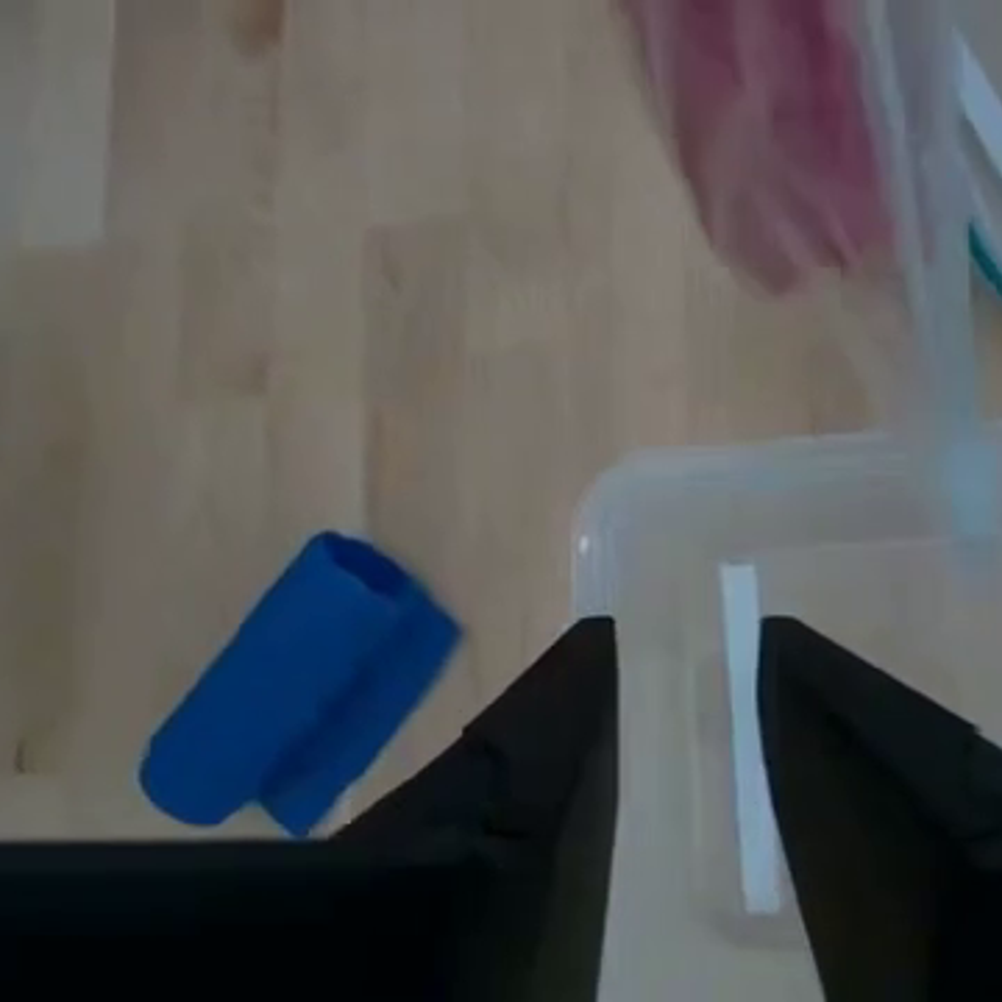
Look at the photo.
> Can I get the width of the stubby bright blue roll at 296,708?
6.7 cm
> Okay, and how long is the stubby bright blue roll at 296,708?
11.2 cm
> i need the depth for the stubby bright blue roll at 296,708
32.0 cm
